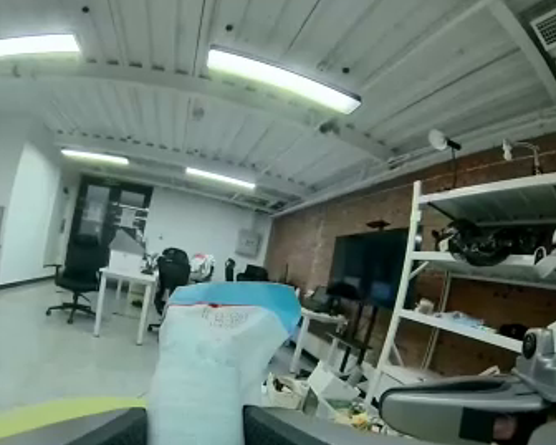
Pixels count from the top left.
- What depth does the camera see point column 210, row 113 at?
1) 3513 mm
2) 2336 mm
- 1
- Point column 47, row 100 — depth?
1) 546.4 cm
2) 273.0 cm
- 2
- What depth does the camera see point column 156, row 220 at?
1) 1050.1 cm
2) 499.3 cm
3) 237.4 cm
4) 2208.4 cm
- 2
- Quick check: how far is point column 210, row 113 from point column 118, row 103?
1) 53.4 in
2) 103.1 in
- 1
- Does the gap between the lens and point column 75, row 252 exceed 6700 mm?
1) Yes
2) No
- 2
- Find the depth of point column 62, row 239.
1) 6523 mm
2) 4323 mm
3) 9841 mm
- 2
